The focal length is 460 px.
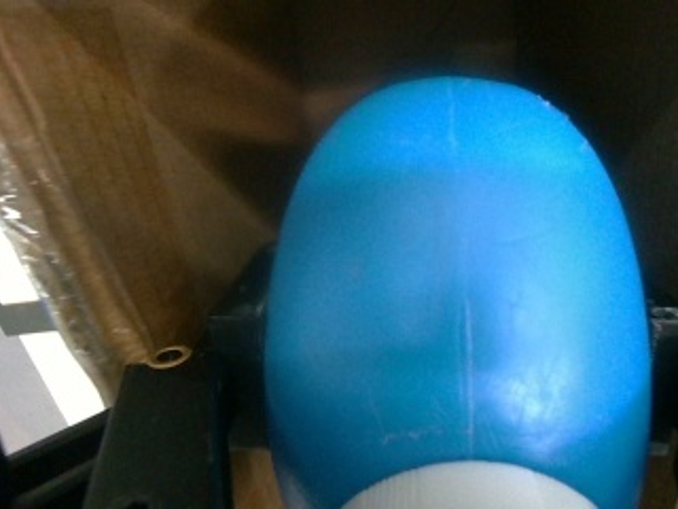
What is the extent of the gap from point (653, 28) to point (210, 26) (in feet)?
0.30

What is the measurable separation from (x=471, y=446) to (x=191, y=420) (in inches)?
1.51

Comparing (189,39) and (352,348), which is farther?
(189,39)

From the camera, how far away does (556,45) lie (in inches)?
5.28

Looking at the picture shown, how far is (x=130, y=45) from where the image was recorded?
0.234ft

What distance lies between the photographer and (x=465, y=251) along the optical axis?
6.6cm

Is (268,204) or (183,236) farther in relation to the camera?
(268,204)

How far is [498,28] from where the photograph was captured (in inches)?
7.07

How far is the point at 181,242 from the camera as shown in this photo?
0.09 m

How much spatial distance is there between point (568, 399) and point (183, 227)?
0.07 m

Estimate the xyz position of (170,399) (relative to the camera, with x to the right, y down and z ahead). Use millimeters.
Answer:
(-24, 21, 69)

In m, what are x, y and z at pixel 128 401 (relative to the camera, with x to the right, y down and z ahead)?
(-0.030, 0.021, 0.069)

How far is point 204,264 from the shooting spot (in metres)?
0.08

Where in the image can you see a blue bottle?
(458, 308)

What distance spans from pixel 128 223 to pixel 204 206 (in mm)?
26

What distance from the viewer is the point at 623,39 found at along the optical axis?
9.9 centimetres

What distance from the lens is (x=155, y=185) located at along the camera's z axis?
7.7cm

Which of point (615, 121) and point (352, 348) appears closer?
point (352, 348)
